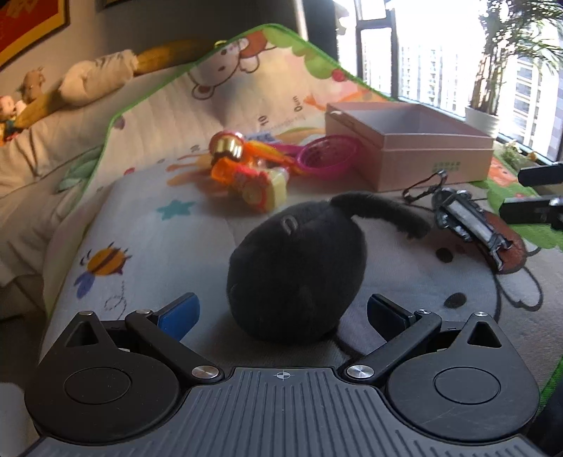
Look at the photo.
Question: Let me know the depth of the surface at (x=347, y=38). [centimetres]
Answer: 279.8 centimetres.

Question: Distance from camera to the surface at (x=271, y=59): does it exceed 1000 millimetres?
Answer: Nope.

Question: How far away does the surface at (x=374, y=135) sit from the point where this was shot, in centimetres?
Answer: 26.1 centimetres.

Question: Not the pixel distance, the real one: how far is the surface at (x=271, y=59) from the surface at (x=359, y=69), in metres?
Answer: 3.079 metres.

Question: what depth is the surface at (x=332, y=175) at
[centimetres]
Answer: 31.8 centimetres.

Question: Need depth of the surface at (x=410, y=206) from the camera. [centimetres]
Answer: 26.0 centimetres.

